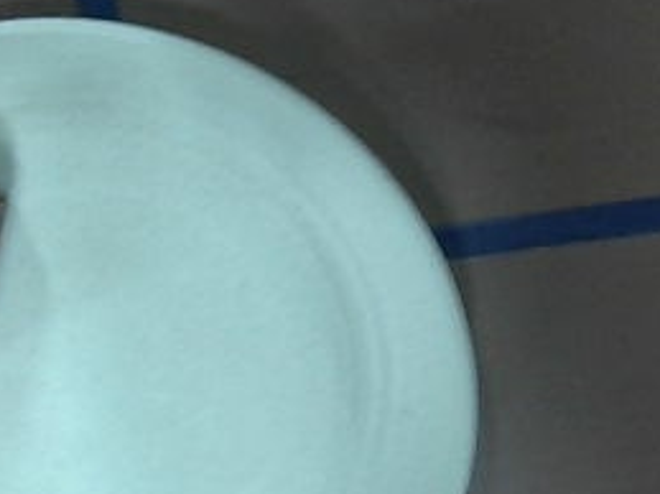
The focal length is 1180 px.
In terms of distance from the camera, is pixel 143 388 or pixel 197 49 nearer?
pixel 197 49

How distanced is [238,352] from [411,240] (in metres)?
0.06

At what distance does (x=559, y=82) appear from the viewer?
0.30 m

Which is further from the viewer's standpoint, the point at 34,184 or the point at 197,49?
the point at 34,184

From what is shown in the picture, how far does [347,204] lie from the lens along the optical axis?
301mm

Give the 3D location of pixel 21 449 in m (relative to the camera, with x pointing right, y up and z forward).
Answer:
(-0.085, -0.056, 0.327)

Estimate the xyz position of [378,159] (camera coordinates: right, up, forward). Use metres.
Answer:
(0.013, 0.023, 0.310)

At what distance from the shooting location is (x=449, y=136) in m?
0.31

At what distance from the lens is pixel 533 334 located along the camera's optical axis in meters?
0.32

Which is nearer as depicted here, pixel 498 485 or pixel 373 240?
pixel 373 240

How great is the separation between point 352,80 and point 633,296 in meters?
0.10

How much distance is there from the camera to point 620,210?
31.4cm

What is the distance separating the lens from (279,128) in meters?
0.29

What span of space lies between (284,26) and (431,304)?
81mm

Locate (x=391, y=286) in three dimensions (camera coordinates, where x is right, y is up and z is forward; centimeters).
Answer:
(1.6, -1.0, 30.7)

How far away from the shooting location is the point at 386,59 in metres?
0.30

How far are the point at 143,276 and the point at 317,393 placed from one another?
5.7 centimetres

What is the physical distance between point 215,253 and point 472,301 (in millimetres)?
71

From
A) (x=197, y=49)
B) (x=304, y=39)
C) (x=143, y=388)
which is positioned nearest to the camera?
(x=197, y=49)

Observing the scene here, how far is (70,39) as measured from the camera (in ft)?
0.92

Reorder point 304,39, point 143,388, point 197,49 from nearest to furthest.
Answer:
point 197,49 → point 304,39 → point 143,388

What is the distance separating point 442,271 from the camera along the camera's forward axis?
292 millimetres

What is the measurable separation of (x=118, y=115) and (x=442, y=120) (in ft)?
0.28
